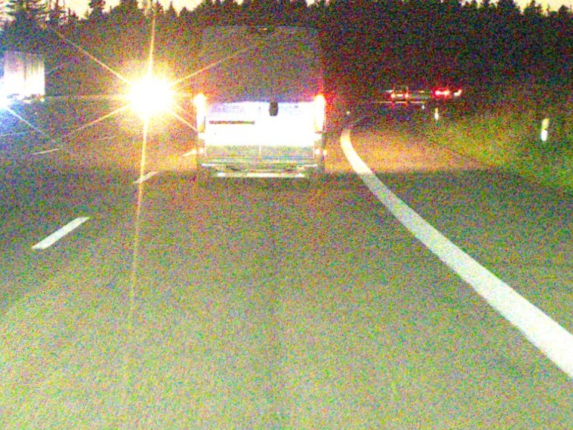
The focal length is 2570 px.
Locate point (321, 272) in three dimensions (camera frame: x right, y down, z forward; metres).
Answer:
(0.30, 0.49, 21.82)

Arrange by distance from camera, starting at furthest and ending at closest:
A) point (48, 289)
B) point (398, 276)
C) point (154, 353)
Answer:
point (398, 276) → point (48, 289) → point (154, 353)

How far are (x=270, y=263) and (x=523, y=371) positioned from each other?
8.72 m

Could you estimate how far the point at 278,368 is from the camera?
47.4 feet

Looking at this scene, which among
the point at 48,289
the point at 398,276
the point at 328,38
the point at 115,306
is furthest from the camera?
the point at 328,38

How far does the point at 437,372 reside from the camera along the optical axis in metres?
14.2

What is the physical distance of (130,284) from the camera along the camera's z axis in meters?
19.9

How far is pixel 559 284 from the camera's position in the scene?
20602 millimetres

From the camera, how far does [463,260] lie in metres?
23.7

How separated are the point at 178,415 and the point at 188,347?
10.9 feet

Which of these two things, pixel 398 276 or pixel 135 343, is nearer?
pixel 135 343

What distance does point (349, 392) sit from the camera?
1321 centimetres

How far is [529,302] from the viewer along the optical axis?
19.0 metres

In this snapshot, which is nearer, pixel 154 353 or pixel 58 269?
pixel 154 353

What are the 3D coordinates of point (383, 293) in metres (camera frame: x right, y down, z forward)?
(0.73, 0.59, 19.47)

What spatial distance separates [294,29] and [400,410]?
84.3ft

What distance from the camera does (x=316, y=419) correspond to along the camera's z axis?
12124mm

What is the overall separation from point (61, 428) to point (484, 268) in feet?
36.9

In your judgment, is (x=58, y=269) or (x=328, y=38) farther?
(x=328, y=38)

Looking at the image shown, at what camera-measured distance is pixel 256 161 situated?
1493 inches

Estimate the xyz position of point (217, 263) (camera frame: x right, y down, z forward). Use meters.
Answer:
(-0.62, 0.43, 22.97)

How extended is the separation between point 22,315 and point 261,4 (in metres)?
21.0

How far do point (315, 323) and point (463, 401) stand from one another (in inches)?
167
